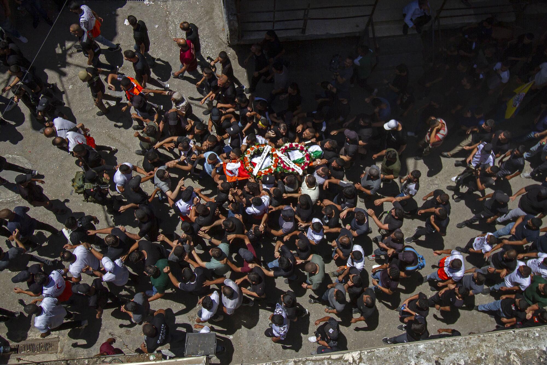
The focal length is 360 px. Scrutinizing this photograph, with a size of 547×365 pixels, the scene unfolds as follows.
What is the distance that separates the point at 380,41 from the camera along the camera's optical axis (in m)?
11.4

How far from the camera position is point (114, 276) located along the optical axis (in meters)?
7.22

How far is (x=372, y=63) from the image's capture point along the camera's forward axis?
11.1 meters

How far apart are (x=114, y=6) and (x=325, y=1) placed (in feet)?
21.8

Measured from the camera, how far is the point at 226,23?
1081 cm

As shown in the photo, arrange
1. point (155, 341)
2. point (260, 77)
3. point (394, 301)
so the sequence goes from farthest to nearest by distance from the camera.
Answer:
point (260, 77), point (394, 301), point (155, 341)

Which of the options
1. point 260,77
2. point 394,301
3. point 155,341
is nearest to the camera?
point 155,341

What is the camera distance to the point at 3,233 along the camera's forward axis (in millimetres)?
7875

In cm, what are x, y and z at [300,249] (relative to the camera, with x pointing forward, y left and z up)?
(727, -55, -134)

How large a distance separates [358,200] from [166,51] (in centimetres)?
720

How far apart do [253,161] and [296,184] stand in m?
1.10

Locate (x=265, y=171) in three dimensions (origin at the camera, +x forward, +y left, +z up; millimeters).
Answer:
(8211, 176, 237)

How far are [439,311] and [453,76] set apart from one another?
6.25 metres

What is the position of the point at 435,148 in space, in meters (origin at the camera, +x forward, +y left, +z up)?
(10.05, -4.46, 0.93)

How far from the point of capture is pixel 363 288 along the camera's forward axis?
26.9 ft

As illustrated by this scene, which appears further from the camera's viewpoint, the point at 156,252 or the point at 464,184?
the point at 464,184

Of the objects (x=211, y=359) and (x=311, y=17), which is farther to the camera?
(x=311, y=17)

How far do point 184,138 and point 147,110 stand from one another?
1.44 metres

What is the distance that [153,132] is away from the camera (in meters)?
8.37

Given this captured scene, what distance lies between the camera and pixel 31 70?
9758 mm

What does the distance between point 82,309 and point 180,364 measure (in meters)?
3.98

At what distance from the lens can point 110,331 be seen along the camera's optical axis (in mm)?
7855

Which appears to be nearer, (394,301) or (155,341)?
(155,341)
